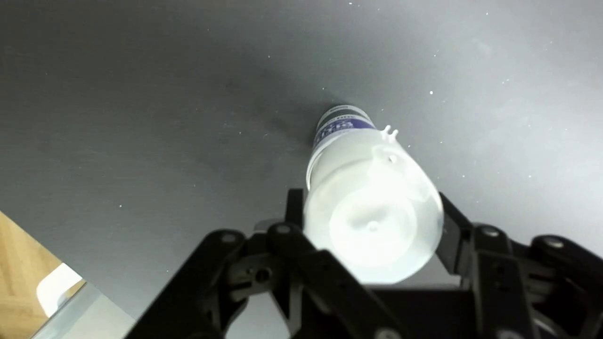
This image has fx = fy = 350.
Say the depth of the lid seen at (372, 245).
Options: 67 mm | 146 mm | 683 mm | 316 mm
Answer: 146 mm
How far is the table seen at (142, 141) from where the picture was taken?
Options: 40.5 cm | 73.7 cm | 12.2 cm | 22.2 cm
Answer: 40.5 cm
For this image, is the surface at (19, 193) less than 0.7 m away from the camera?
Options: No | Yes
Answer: Yes
